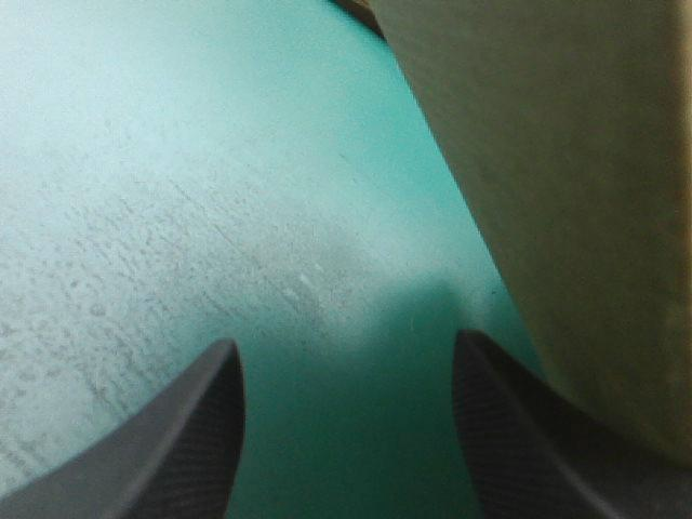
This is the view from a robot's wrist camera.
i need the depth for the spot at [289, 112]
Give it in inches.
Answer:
Its depth is about 23.3 inches.
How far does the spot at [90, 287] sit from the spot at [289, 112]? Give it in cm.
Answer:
About 30.8 centimeters, straight-line.
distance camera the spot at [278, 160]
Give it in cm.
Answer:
53.1 centimeters, roughly.
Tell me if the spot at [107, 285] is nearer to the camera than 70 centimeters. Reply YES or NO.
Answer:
YES
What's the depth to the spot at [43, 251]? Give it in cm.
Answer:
36.2 centimeters, roughly.
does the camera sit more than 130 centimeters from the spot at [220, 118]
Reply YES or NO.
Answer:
NO
